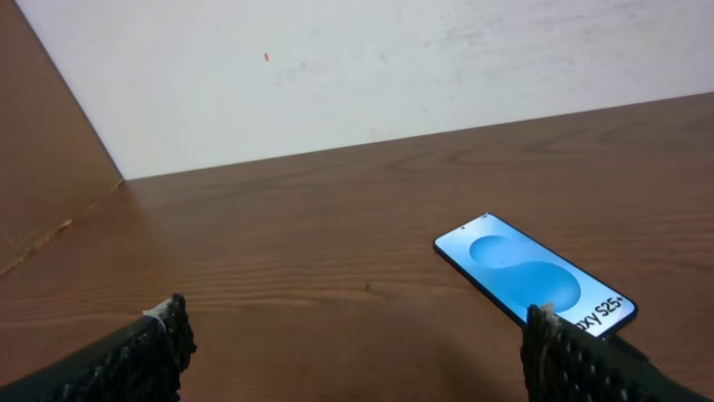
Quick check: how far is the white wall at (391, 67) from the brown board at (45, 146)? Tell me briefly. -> Around 55.0 centimetres.
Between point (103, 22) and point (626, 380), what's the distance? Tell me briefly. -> About 72.6 centimetres.
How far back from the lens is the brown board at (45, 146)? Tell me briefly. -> Around 55.6 centimetres.
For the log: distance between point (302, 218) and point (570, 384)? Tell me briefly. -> Around 39.3 centimetres, point to point.
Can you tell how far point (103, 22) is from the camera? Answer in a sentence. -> That's 55.1 centimetres.
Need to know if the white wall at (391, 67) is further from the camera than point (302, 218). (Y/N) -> Y
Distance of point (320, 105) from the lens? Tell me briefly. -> Depth: 59.3 centimetres.
